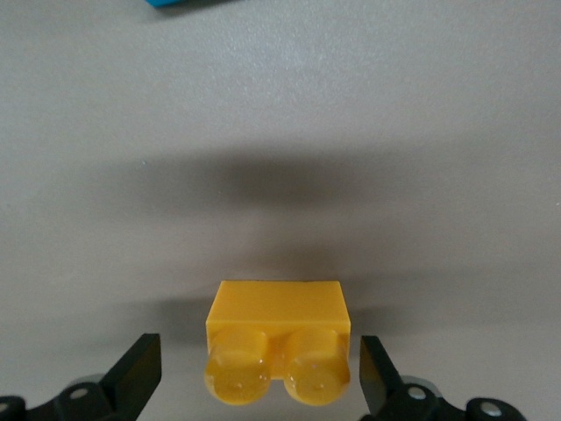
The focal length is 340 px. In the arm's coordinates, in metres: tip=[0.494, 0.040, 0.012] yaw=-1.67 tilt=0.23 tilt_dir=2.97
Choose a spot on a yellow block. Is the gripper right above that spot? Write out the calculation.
Yellow block: pixel (272, 329)
Going straight down, the gripper lands at: (261, 342)
Offset right in the image ≈ 0.006 m
Offset up in the image ≈ 0.020 m
Image right, in the arm's axes = (cos(yaw), sin(yaw)) = (cos(-1.67), sin(-1.67)) = (-0.099, -0.995)
Image up, in the arm's axes = (-sin(yaw), cos(yaw)) = (0.995, -0.099)
Move = offset right × image right + offset up × image up = 0.006 × (-0.099, -0.995) + 0.020 × (0.995, -0.099) = (0.019, -0.008) m
Target = tip + move = (0.494, 0.040) + (0.019, -0.008) = (0.513, 0.032) m
Length of the move = √(0.019² + (-0.008)²) = 0.021 m
Lined up (within 0.02 m)? 0.021 ≥ 0.02, so no
